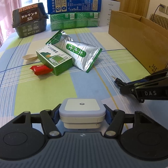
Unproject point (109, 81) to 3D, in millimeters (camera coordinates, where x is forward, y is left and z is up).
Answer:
(231, -62, 7)

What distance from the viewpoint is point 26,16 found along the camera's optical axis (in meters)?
0.315

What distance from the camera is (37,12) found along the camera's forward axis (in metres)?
0.331

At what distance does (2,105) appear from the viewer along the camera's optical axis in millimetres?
170

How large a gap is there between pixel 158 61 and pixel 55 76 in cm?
28.7

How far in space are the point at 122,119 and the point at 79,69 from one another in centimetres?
19.6

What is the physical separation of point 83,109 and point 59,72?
0.146 metres

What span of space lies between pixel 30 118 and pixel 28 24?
47.9cm

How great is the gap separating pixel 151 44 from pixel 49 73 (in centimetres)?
30.2

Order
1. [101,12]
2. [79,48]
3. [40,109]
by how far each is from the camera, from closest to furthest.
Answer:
[40,109] < [79,48] < [101,12]

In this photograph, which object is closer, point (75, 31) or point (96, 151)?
point (96, 151)

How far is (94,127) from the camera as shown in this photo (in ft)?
0.399

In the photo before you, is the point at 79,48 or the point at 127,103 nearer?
the point at 127,103

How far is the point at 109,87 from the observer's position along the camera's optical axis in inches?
8.58

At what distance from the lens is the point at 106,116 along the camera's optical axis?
0.119 metres

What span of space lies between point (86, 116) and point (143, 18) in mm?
568

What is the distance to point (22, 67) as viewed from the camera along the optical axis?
254 mm

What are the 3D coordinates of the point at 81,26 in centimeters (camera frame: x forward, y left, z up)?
(45.4, 1.2, 30.9)

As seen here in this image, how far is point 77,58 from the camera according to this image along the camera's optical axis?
0.253m

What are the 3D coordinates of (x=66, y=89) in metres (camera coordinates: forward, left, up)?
(0.211, 0.039, -0.013)

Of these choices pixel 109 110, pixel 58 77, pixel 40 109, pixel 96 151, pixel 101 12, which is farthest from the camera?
pixel 101 12

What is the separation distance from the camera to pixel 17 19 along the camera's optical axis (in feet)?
0.988

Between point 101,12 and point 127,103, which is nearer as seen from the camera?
point 127,103
